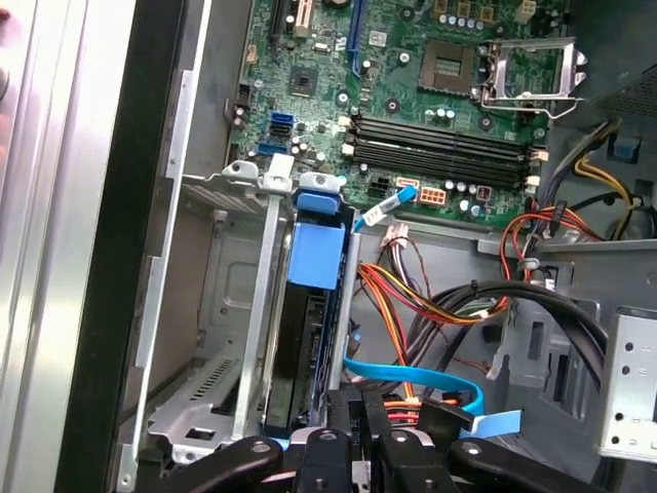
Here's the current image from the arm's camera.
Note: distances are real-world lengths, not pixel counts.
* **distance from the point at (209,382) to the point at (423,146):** 0.229m.
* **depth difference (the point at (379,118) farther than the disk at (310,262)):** 0.139m.
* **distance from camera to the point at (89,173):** 0.328m.
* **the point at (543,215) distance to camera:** 0.293m.
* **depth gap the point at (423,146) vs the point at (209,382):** 0.066m.
